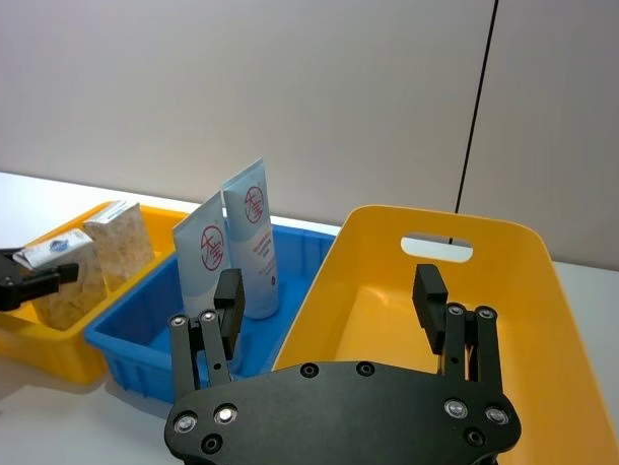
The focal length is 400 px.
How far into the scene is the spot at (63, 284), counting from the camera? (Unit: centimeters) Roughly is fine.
39 centimeters
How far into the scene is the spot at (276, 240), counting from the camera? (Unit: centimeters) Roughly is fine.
51 centimeters
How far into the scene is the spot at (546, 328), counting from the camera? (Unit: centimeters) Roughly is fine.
34 centimeters
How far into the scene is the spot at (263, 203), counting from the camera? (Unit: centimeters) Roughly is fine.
42 centimeters
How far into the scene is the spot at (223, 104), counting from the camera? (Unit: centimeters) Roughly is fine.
64 centimeters
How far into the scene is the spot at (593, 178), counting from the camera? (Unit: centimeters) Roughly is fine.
53 centimeters
